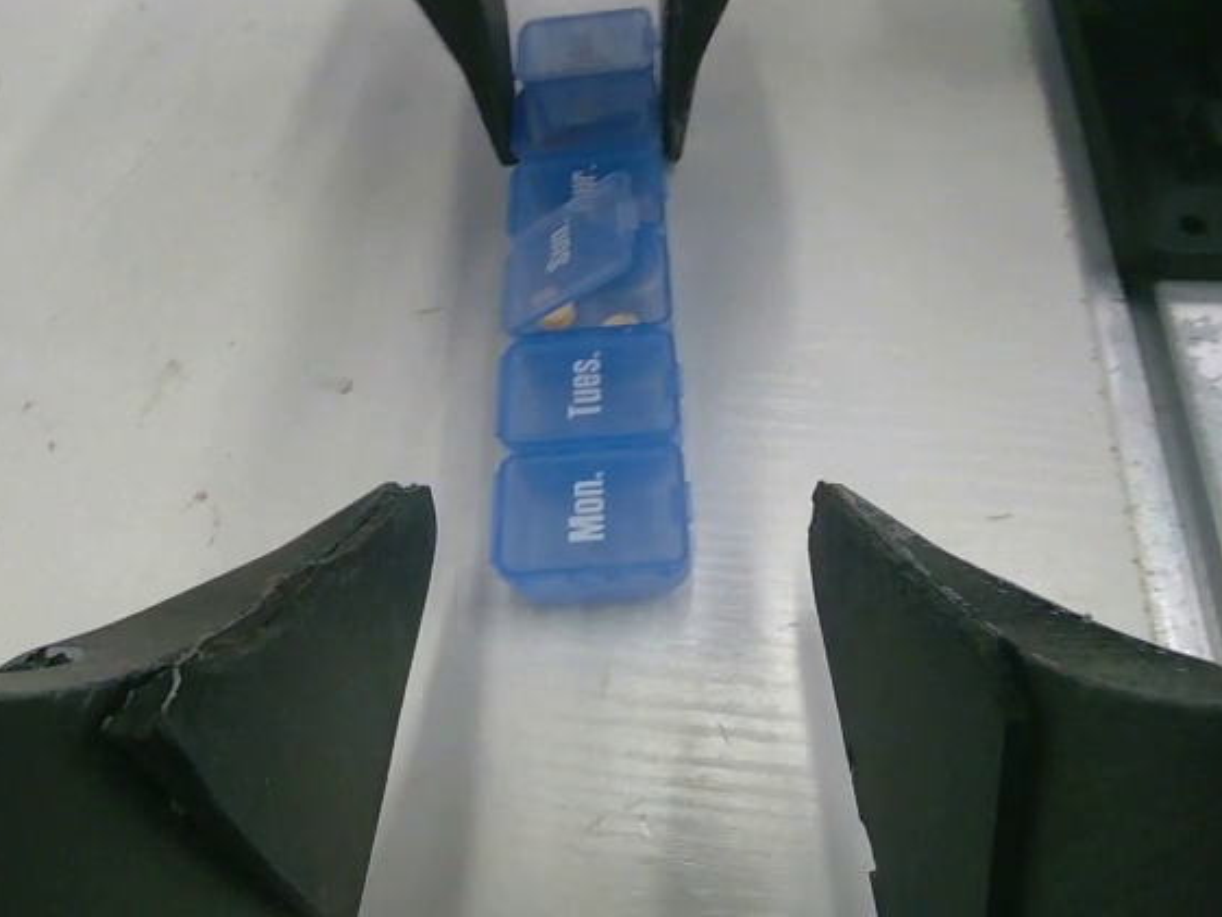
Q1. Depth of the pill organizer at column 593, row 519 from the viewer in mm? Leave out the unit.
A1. 170

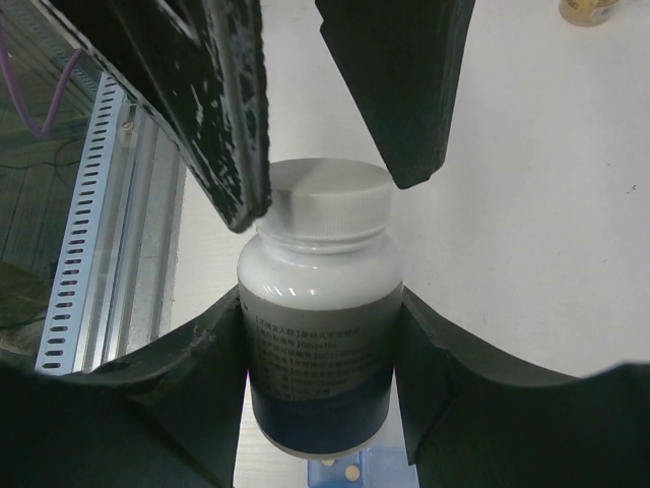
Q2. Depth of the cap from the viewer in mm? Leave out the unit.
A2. 95

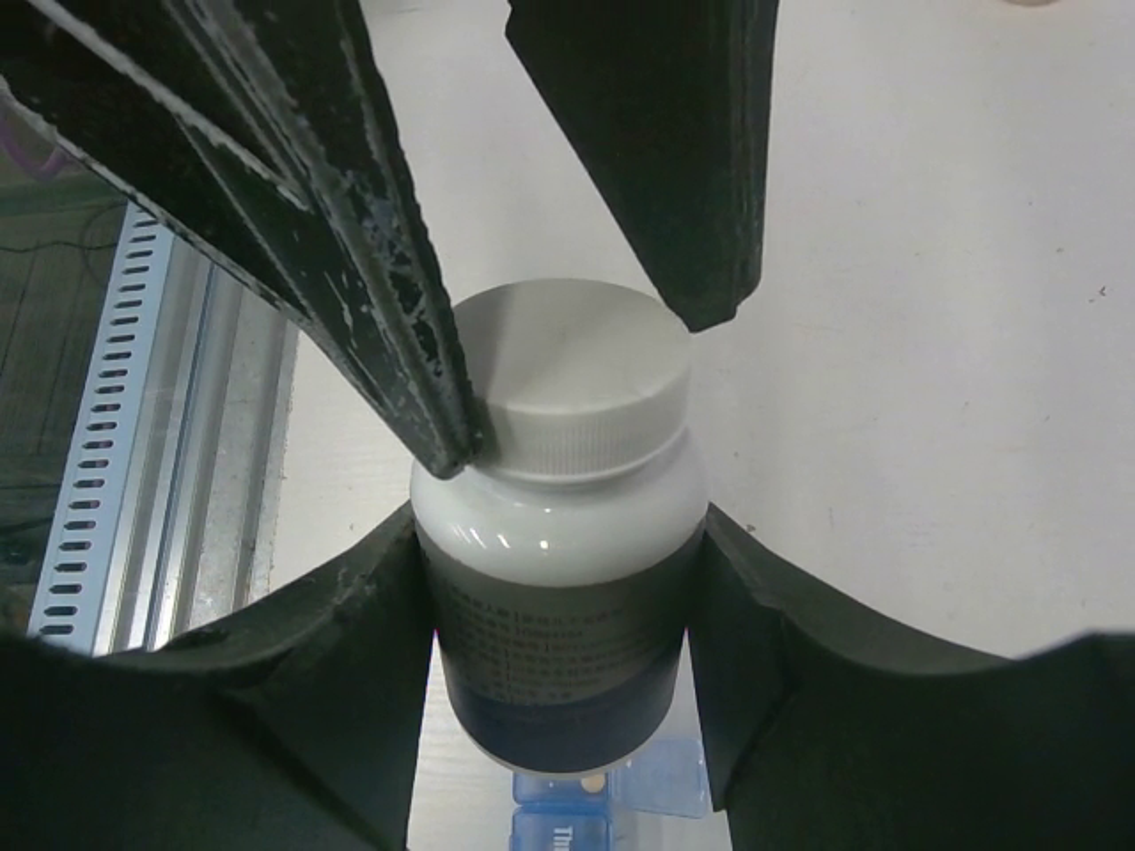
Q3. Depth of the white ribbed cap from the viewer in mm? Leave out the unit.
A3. 97

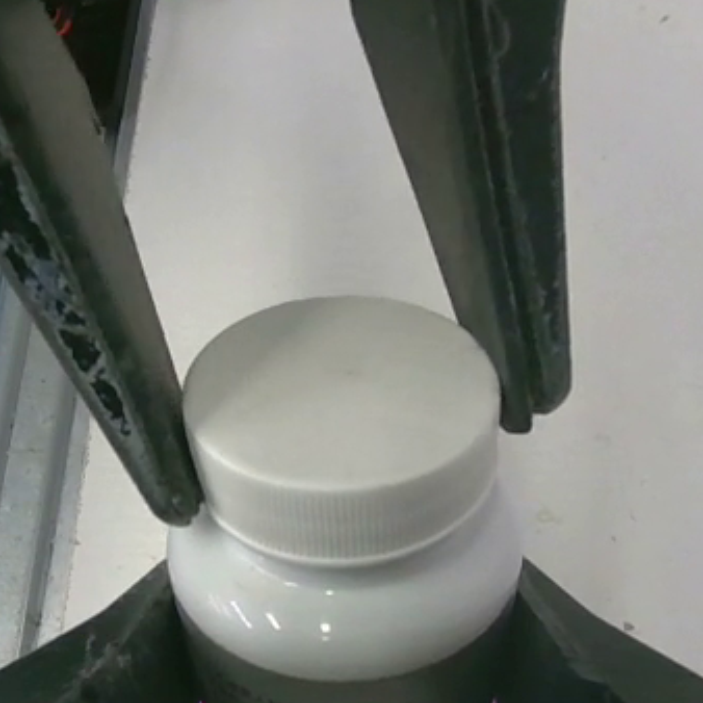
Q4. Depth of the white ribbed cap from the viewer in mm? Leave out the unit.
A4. 96

